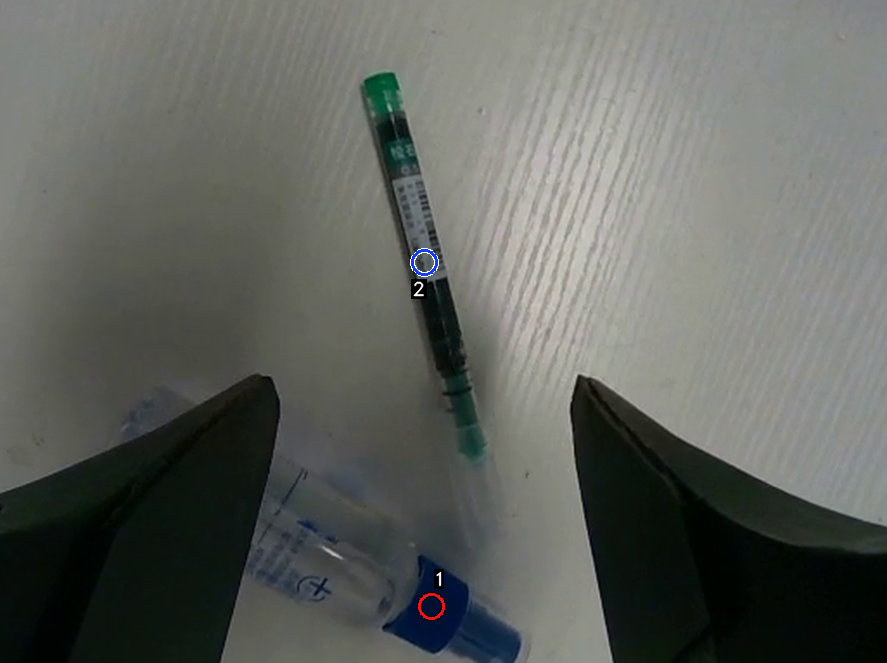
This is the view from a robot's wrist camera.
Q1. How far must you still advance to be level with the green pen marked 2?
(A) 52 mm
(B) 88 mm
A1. A

